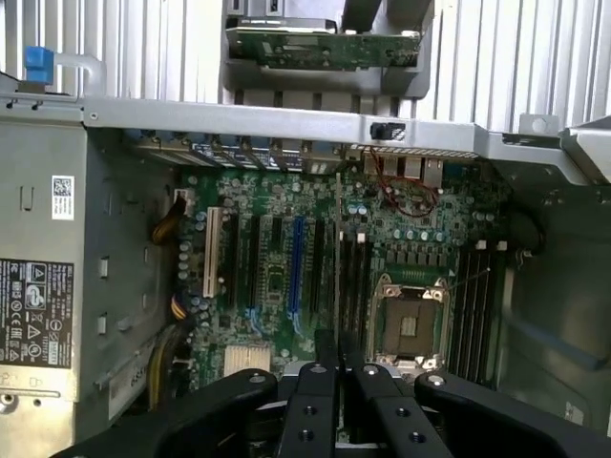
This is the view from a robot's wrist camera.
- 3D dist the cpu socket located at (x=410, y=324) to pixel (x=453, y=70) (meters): 0.26
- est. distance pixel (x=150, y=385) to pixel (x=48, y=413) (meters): 0.08
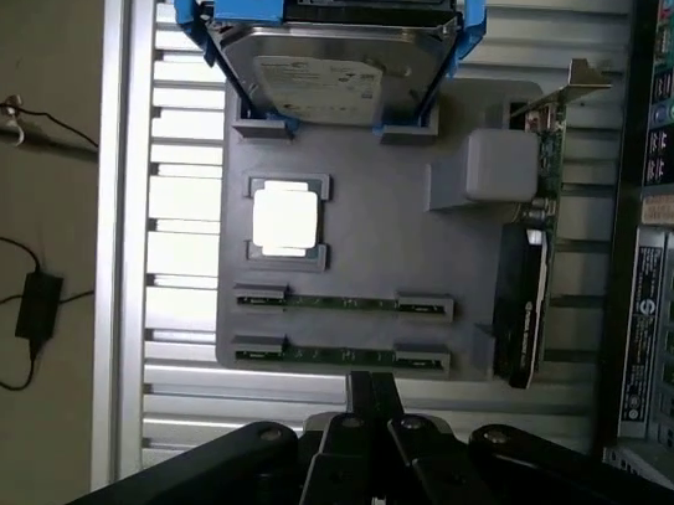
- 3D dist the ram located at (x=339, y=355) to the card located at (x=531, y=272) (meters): 0.14
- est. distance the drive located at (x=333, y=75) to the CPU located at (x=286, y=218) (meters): 0.12
